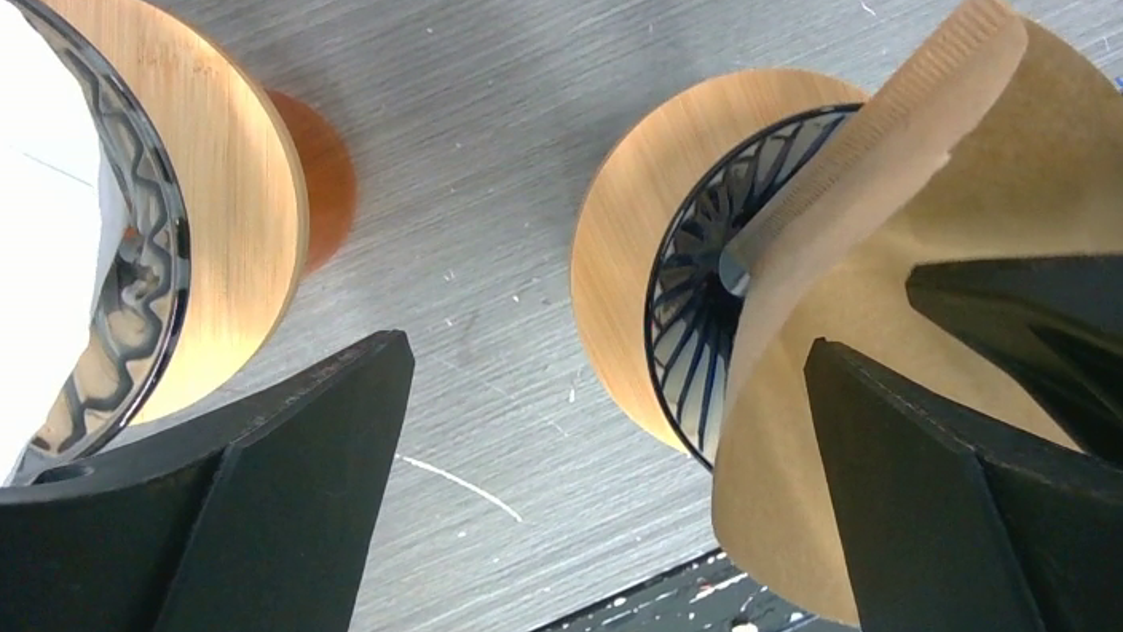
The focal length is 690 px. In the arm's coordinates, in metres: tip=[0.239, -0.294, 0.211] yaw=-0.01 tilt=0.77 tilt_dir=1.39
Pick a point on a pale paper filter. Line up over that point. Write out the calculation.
Pale paper filter: at (994, 161)
Going straight down, the gripper lands at: (578, 312)
Error right in the picture ~ 0.073 m
Error up in the picture ~ 0.040 m
Picture right, in the arm's axes = (cos(yaw), sin(yaw)) = (cos(-0.01), sin(-0.01)) = (1.000, -0.010)
Picture up, in the arm's axes = (-sin(yaw), cos(yaw)) = (0.010, 1.000)
Move = error right * picture right + error up * picture up = 0.073 * (1.000, -0.010) + 0.040 * (0.010, 1.000) = (0.073, 0.039) m
Goal = tip + move = (0.239, -0.294) + (0.073, 0.039) = (0.312, -0.255) m
Distance to move = sqrt(0.073**2 + 0.039**2) = 0.083 m
Lined up before the move (within 0.02 m)? 0.083 >= 0.02, so no
